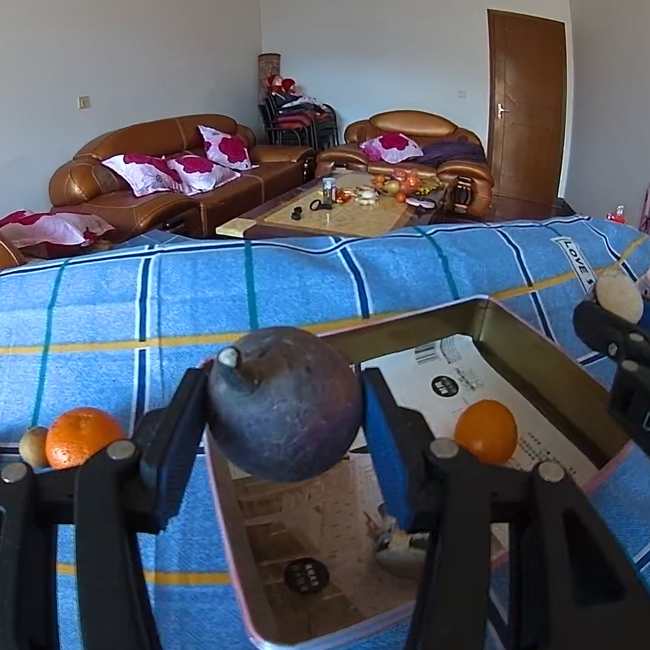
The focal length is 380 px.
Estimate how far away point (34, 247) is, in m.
1.104
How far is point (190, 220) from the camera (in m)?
1.986
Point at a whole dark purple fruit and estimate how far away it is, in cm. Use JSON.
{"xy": [284, 415], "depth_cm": 9.2}
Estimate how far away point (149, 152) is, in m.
2.398
